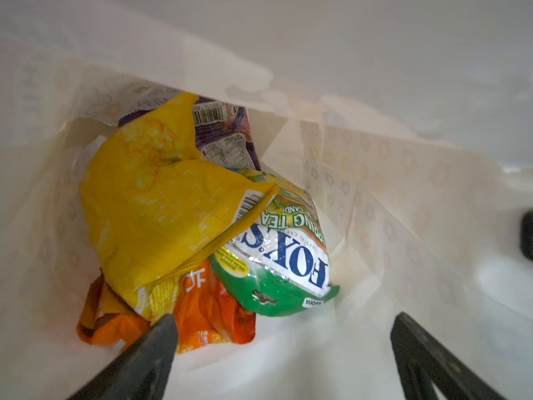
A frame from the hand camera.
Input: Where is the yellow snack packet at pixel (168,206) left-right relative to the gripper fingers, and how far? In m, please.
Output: Something like 0.067 meters to the left.
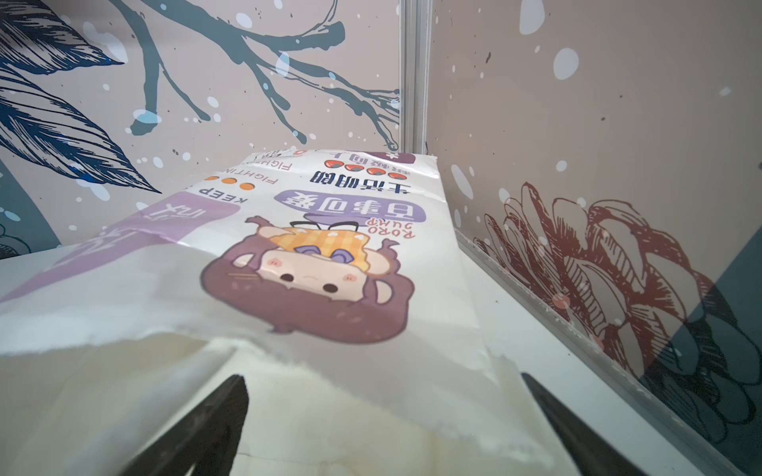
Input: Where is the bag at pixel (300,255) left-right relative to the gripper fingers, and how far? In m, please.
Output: Something like 0.042 meters to the left.
